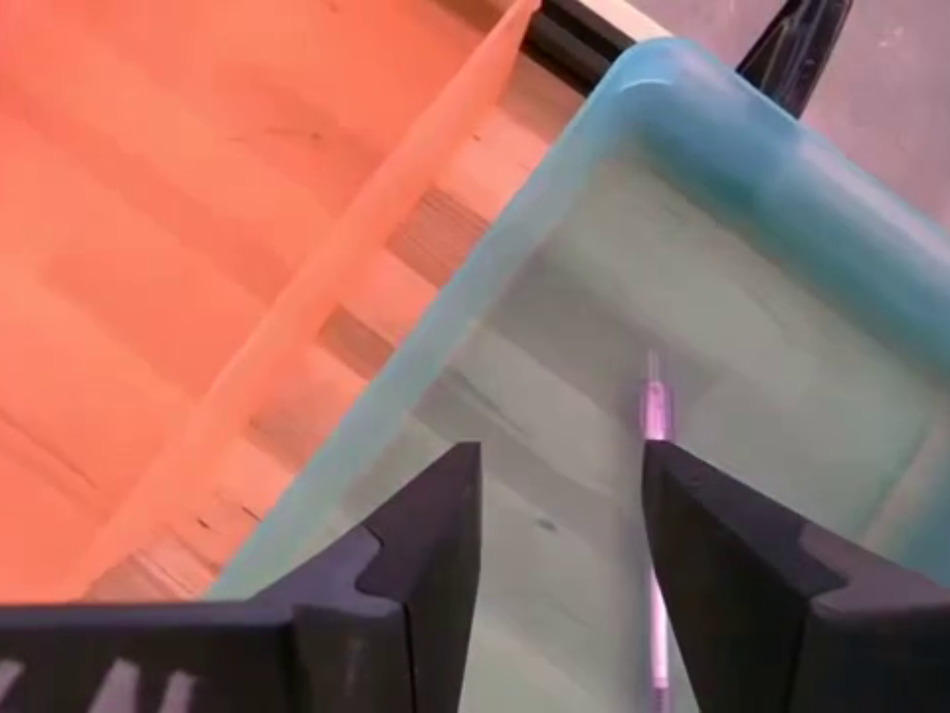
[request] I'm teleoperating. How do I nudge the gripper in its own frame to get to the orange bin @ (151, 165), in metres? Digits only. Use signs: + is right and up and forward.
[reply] -0.150, 0.039, 0.161
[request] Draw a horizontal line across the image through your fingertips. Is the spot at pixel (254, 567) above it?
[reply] no
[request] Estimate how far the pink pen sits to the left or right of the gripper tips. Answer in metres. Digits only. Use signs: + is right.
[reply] 0.045
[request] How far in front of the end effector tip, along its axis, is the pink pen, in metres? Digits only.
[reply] 0.126
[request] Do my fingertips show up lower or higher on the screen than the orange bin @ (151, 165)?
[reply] lower
